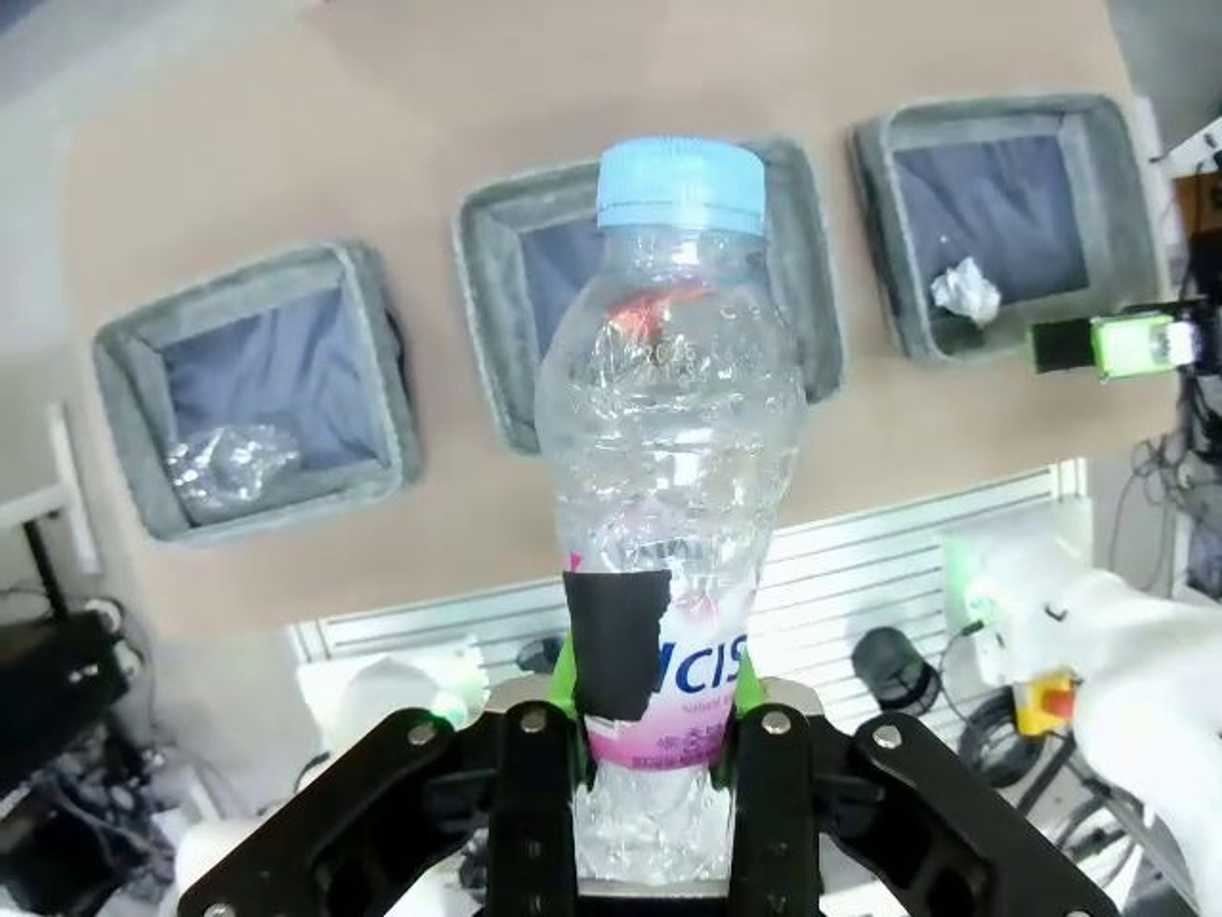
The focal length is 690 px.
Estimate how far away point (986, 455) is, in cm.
62.0
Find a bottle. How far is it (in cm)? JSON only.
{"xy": [669, 392], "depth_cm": 10.3}
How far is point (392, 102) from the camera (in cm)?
54.6
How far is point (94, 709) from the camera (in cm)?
131.6
